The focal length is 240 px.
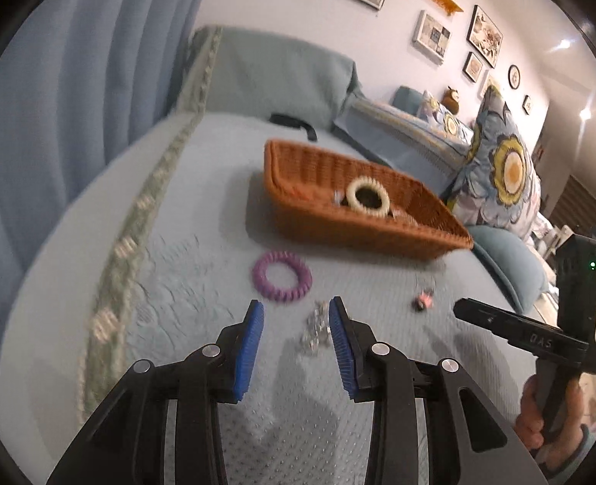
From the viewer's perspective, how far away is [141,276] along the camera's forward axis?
166mm

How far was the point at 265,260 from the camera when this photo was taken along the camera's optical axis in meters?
0.210

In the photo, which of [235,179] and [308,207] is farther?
[235,179]

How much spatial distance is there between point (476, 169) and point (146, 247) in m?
0.628

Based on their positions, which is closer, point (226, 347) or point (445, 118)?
point (226, 347)

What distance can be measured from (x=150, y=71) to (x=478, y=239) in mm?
996

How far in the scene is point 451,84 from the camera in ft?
3.865

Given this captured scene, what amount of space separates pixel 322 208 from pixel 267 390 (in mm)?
149

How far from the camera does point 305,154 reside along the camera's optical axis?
0.342 m

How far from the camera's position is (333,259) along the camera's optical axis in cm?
24.8

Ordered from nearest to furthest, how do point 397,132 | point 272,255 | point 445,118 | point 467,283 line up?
point 272,255 → point 467,283 → point 397,132 → point 445,118

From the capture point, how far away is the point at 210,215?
253 mm

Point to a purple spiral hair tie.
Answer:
(282, 276)

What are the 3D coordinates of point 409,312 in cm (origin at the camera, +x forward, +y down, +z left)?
(21.5, 7.1, -11.4)

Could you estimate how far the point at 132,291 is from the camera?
0.154 meters

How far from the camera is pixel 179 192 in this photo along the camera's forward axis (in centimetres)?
27.6

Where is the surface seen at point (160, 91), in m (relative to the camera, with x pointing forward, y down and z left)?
(0.678, -0.607, 0.545)

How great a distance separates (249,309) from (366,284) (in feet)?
0.509
